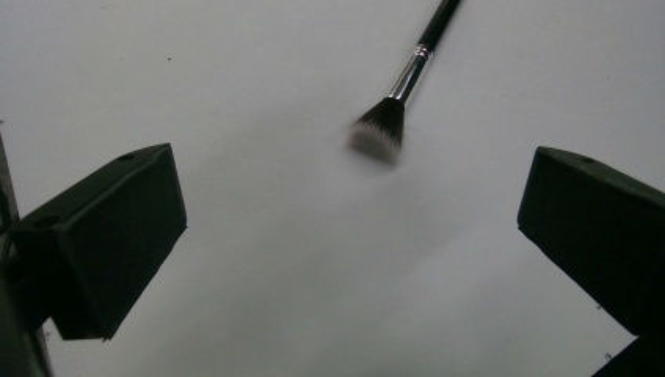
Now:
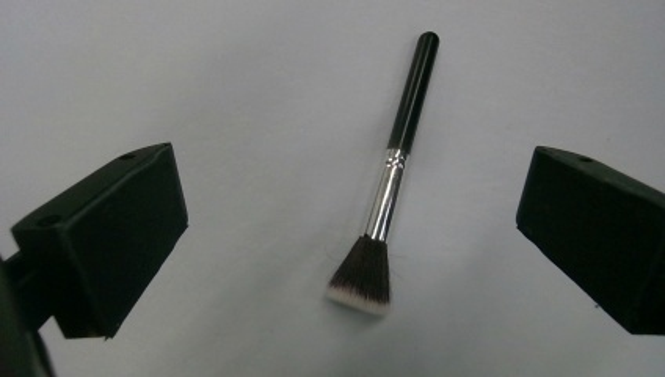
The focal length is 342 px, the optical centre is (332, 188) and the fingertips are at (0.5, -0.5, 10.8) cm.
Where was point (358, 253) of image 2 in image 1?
[379, 101]
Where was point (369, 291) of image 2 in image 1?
[386, 125]
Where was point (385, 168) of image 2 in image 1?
[413, 56]
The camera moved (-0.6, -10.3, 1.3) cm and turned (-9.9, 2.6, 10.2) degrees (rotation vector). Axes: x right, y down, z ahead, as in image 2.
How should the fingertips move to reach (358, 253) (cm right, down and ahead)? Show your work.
In image 1: (379, 101)
Lens distortion: small
Without the rotation = (379, 101) rotated by (9.9, -2.6, -10.2) degrees = (343, 29)
Disparity in y = 29 - 253 = -224 px
Pixels from centre = 29 - 188 = -159 px
Depth = (focal length * move down - pixels from centre * move ahead) / disparity = (342 * (-10.3) - (-159) * 1.3) / (-224) = (-3522.6 - (-206.7)) / (-224) = -3315.9 / (-224) = 14.8 cm
Right of the camera = (x - centre x) * depth / focal length = (358 - 332) * 14.8 / 342 = 1.1 cm
Down from the camera = (y - centre y) * depth / focal length = (253 - 188) * 14.8 / 342 = 2.8 cm
From the fingertips = (right, down, depth) - fingertips = (1.1, 2.8, 14.8) - (0.5, -0.5, 10.8) = (0.6, 3.3, 4.0) cm
Is that point where the fingertips would close? no
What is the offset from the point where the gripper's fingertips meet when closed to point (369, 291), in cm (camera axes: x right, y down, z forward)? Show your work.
In image 1: (386, 125)
Lens distortion: small
Without the rotation = (386, 125) rotated by (9.9, -2.6, -10.2) degrees = (355, 54)
Disparity in y = 54 - 291 = -237 px
Pixels from centre = 54 - 188 = -134 px
Depth = (focal length * move down - pixels from centre * move ahead) / disparity = (342 * (-10.3) - (-134) * 1.3) / (-237) = (-3522.6 - (-174.2)) / (-237) = -3348.4 / (-237) = 14.1 cm
Right of the camera = (x - centre x) * depth / focal length = (369 - 332) * 14.1 / 342 = 1.5 cm
Down from the camera = (y - centre y) * depth / focal length = (291 - 188) * 14.1 / 342 = 4.2 cm
From the fingertips = (right, down, depth) - fingertips = (1.5, 4.2, 14.1) - (0.5, -0.5, 10.8) = (1.0, 4.7, 3.3) cm
Is that point where the fingertips would close? no
